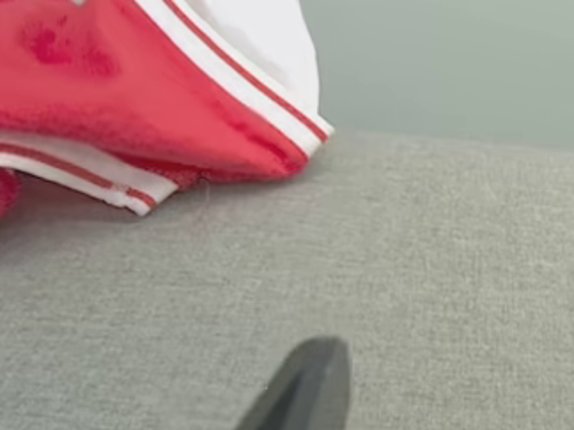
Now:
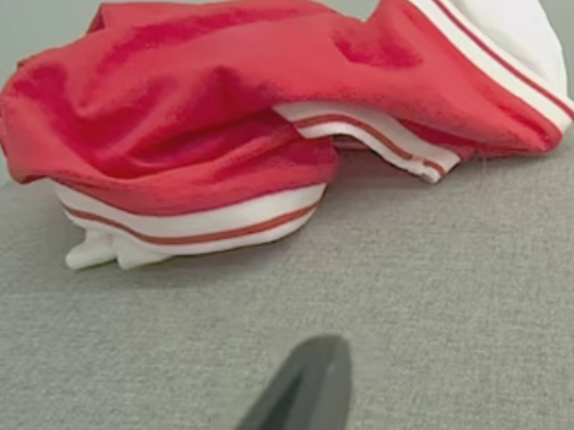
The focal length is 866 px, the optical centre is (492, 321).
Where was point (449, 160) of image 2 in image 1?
[162, 188]
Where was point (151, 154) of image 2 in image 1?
out of view
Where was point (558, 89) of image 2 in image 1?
[306, 102]
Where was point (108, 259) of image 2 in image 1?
out of view
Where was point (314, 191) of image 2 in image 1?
out of view
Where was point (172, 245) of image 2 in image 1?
out of view
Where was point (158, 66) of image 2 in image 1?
out of view
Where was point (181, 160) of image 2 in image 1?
out of view
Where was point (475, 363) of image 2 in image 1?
out of view
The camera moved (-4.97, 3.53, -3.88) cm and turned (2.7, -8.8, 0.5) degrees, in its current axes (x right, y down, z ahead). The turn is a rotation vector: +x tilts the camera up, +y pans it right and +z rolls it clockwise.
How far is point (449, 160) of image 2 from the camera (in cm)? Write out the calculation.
Match in image 1: (162, 188)
Lens distortion: small
With the camera's turn undone = (162, 188) rotated by (-2.7, 8.8, -0.5) degrees = (308, 237)
Parallax in x = 308 − 449 = -141 px
Pixels from centre = 308 − 492 = -184 px
Depth = (focal length × move right − pixels from centre × move ahead) ÷ parallax = (866 × (-4.97) − (-184) × (-3.88)) ÷ (-141) = (-4304.02 − 713.92) ÷ (-141) = -5017.94 ÷ (-141) = 35.6 cm
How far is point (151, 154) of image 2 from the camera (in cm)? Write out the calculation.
Match in image 1: out of view, so can't triangulate
Depth by eye ≈ 28.8 cm
